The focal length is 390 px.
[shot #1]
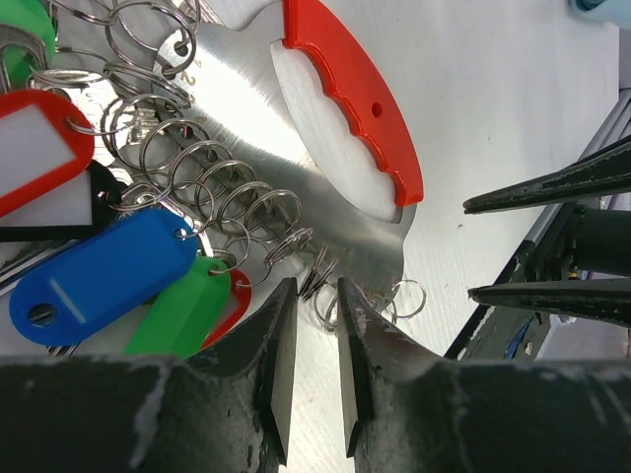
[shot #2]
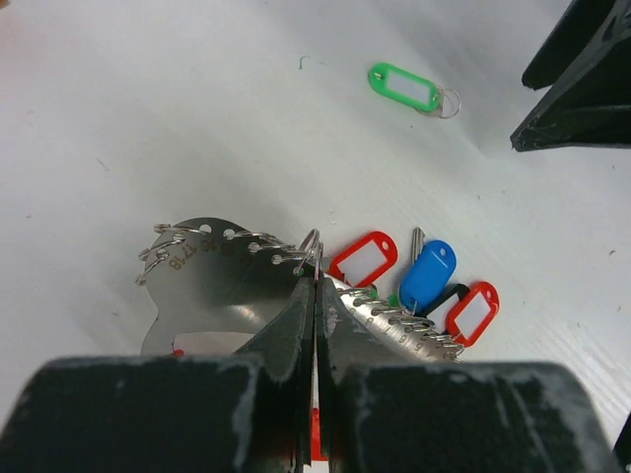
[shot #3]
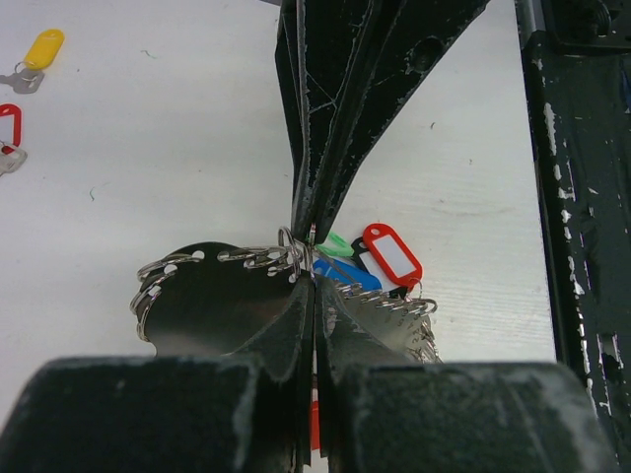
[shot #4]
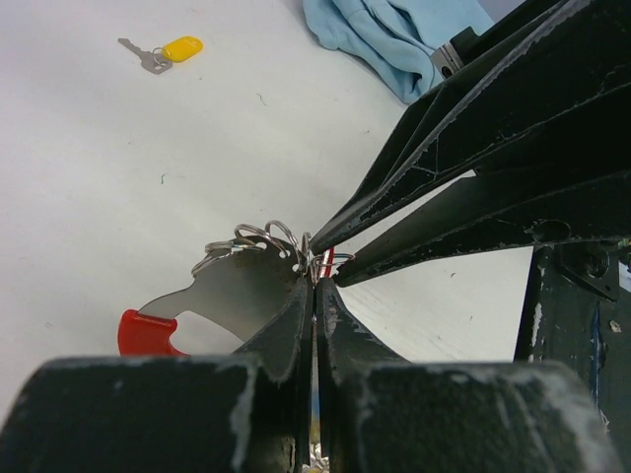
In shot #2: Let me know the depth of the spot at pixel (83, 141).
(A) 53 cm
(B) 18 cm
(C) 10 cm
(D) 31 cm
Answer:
(B) 18 cm
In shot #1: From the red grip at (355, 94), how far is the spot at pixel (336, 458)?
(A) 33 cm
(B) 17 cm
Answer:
(B) 17 cm
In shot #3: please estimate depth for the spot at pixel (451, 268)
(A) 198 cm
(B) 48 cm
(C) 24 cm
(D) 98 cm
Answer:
(C) 24 cm
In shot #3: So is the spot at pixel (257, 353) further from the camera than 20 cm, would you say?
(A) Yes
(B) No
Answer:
(B) No
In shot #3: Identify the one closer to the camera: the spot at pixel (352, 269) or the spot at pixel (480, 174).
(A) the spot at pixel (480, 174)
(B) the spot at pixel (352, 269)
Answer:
(B) the spot at pixel (352, 269)
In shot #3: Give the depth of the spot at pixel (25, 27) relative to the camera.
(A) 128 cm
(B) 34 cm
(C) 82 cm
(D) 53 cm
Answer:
(B) 34 cm
